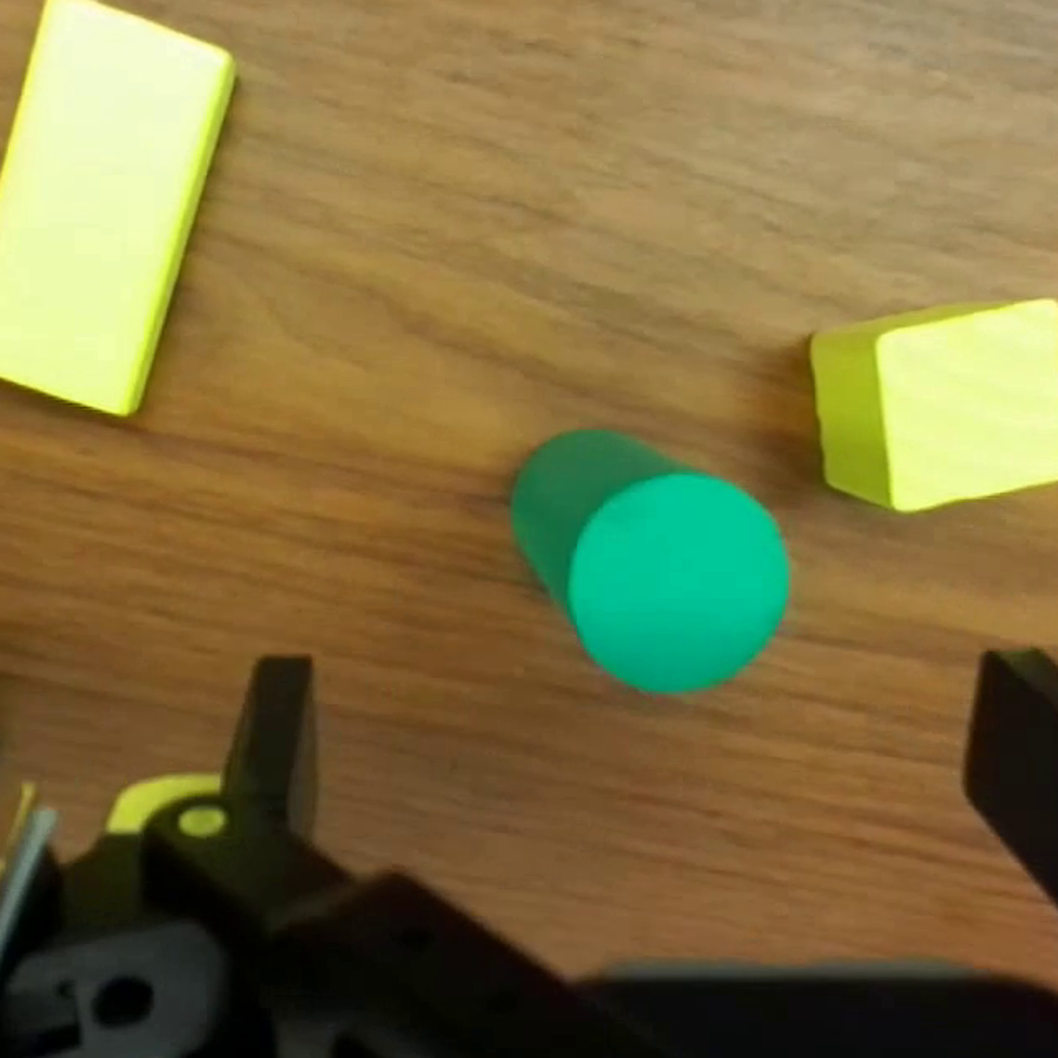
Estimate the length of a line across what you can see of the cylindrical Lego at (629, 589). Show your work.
Real size ≈ 2.9 cm
Opposite edges: (596, 662), (686, 469)
Apparent size = √((686 − 596)² + (662 − 469)²) = 213 px
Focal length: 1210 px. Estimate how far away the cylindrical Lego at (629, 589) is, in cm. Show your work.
Depth = focal length × real size / apparent size = 1210 × 2.9 / 213 = 16.5 cm
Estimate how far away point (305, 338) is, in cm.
21.6
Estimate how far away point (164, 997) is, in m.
0.11
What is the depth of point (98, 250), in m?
0.20
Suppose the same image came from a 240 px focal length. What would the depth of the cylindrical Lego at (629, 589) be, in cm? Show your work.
Depth = focal length × real size / apparent size = 240 × 2.9 / 213 = 3.3 cm
